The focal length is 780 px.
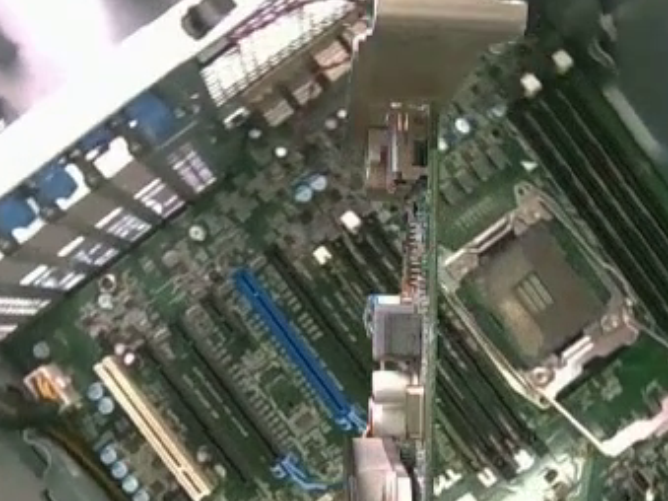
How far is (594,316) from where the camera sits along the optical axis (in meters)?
0.398

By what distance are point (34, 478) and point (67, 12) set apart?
0.246 meters

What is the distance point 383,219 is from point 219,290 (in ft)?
0.301

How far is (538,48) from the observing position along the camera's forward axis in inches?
16.31

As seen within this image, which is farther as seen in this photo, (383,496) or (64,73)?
(64,73)

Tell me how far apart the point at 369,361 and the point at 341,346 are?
17 millimetres

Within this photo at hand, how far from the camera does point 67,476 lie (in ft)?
1.201

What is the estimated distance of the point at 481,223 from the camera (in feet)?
1.328

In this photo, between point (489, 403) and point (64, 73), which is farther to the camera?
point (64, 73)

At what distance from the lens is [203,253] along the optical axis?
404mm

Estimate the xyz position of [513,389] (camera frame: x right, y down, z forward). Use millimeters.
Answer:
(93, 72, 396)

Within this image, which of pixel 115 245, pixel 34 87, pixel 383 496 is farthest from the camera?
pixel 34 87

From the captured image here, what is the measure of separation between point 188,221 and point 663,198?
0.811 feet

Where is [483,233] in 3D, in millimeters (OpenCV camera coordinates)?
(77, -8, 402)

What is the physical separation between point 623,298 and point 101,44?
0.307 meters

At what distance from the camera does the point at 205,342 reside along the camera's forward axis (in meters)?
0.398

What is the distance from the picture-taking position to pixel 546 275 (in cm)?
40.1

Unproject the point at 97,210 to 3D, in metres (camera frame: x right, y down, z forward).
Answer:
(-0.096, -0.016, 0.320)

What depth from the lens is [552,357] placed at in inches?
15.57

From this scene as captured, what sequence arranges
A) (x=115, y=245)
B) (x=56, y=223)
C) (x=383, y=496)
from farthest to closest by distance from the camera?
(x=115, y=245) → (x=56, y=223) → (x=383, y=496)

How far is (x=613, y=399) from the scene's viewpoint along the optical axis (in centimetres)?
39.7

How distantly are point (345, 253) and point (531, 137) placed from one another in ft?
0.372

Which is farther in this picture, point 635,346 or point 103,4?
point 103,4
